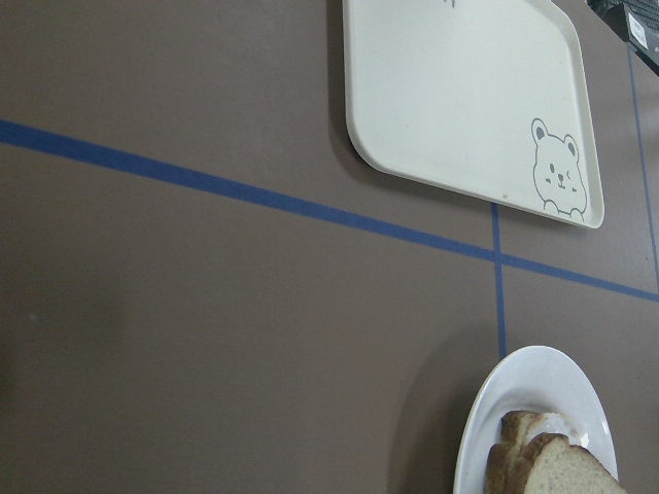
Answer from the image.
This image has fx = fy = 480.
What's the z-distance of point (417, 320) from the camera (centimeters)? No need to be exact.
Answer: approx. 32 cm
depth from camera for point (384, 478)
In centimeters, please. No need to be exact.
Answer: approx. 28 cm
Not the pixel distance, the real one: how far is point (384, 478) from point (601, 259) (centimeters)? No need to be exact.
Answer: approx. 39 cm
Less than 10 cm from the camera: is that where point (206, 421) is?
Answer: no
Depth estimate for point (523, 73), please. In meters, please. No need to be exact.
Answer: approx. 0.46 m
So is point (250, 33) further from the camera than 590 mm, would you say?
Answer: no
